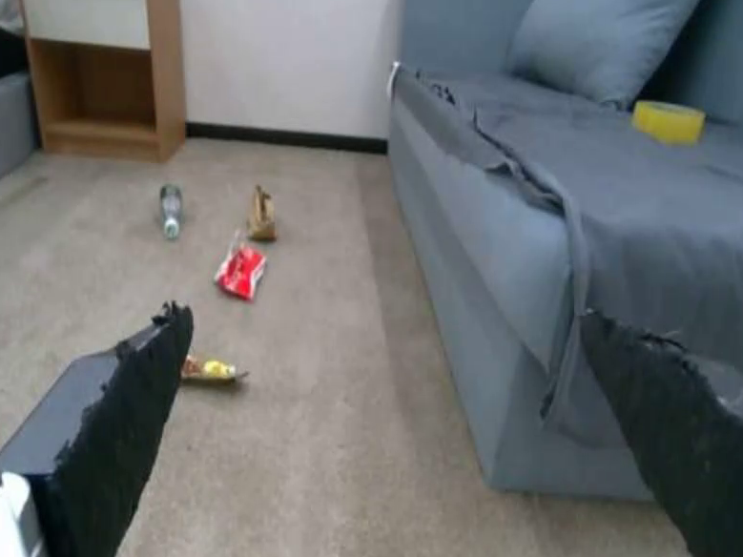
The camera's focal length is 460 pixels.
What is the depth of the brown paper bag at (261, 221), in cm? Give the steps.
Real size ≈ 14.6 cm
Opposite edges: (261, 187), (261, 241)
Size in the image = 241 - 187 = 54 px
Depth = focal length × real size / size in the image = 460 × 14.6 / 54 = 124.4 cm
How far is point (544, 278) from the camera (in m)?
0.498
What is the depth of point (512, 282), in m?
0.546
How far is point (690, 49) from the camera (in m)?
1.139
